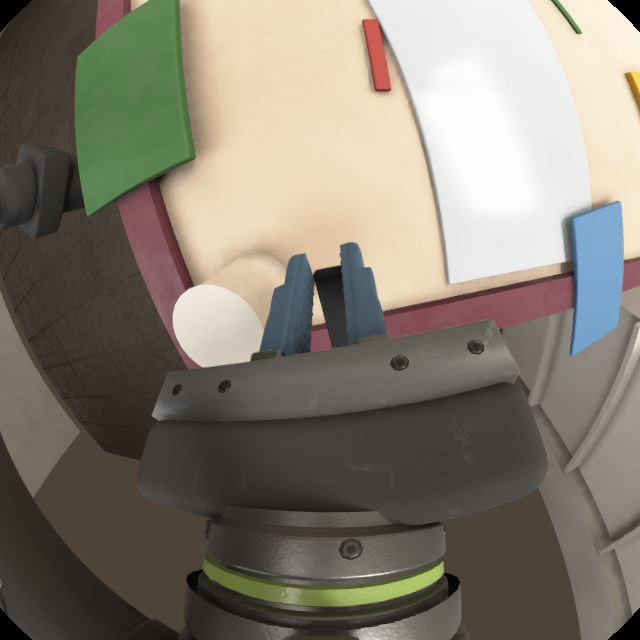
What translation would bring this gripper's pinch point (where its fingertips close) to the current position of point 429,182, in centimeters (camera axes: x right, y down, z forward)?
(12.8, -13.2, 11.3)

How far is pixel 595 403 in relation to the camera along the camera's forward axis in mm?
494

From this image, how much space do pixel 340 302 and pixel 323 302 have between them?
0.034 ft

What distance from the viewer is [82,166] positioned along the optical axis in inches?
8.95

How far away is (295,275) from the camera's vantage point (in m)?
0.130

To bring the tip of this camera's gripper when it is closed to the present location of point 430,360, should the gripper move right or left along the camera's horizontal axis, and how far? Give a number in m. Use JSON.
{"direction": "right", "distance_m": 0.023}

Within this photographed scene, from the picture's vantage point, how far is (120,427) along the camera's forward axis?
213.8 centimetres

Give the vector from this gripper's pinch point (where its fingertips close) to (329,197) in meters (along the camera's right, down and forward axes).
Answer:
(0.007, -0.112, 0.135)

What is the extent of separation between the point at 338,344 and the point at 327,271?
0.169ft

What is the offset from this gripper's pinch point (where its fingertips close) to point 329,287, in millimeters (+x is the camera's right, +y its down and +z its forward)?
(2, 15, 4)

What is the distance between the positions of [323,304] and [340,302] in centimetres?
1.1

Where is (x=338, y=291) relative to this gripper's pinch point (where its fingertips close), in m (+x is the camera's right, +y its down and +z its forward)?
(0.007, 0.017, 0.004)

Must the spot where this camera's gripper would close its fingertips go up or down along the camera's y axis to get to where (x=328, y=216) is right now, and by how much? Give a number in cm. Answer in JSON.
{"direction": "up", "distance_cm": 9.1}

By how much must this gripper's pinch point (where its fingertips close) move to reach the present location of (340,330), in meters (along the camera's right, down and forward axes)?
(0.009, 0.041, 0.018)

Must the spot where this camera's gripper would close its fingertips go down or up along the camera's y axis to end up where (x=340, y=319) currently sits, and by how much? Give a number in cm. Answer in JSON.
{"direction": "down", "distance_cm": 3.4}

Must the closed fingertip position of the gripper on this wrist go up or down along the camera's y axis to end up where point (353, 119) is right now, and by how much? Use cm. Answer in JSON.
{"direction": "up", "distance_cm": 20.0}

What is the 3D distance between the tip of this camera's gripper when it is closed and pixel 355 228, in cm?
17.3

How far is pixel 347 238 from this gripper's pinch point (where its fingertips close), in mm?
172

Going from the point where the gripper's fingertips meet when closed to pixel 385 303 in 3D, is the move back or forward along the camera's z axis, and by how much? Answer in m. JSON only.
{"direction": "forward", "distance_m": 0.190}

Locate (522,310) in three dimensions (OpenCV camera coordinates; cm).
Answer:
(30.2, -1.4, 30.4)
